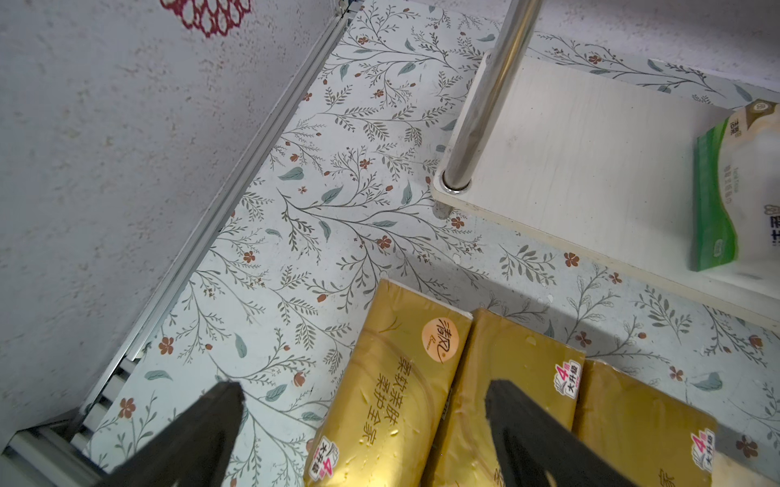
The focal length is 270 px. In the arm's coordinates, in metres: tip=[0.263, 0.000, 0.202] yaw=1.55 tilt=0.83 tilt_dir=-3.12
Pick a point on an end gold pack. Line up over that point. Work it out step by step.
End gold pack: pixel (401, 337)
Spot straight below the gripper: (379, 371)
Offset right in the image ≈ 0.018 m
Offset up in the image ≈ 0.022 m
Image right, in the arm's axes = (cos(yaw), sin(yaw)) = (cos(1.55), sin(1.55)) = (0.021, 1.000)
Image up, in the arm's axes = (-sin(yaw), cos(yaw)) = (-1.000, 0.021)
Move = offset right * image right + offset up * image up = 0.018 * (0.021, 1.000) + 0.022 * (-1.000, 0.021) = (-0.022, 0.018) m
New position = tip + move = (0.263, 0.000) + (-0.022, 0.018) = (0.241, 0.018) m
Distance to move = sqrt((-0.022)^2 + 0.018^2) = 0.028 m
Lined up before the move (within 0.02 m)? 0.028 >= 0.02, so no
